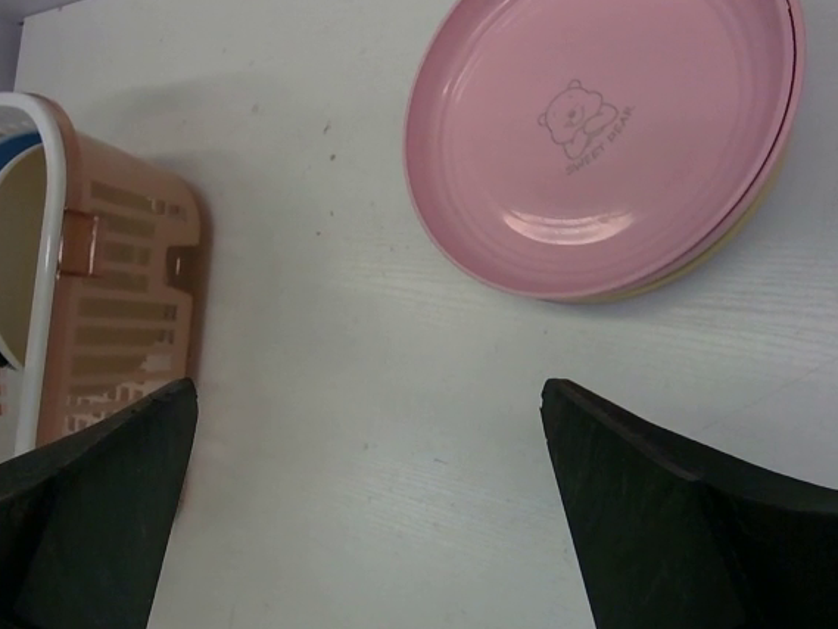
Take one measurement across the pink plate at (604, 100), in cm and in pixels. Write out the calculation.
Physical span ≈ 19.7 cm
Edge pixels: (407, 122), (790, 122)
Span in pixels = 790 - 407 = 383 px
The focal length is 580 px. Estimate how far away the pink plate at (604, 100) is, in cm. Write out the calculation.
Distance = focal length * physical span / span in pixels = 580 * 19.7 / 383 = 29.8 cm
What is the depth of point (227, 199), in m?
0.534
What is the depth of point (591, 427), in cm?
11.5
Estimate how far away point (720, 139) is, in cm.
27.0
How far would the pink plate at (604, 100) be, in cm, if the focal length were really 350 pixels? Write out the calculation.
Distance = focal length * physical span / span in pixels = 350 * 19.7 / 383 = 18.0 cm
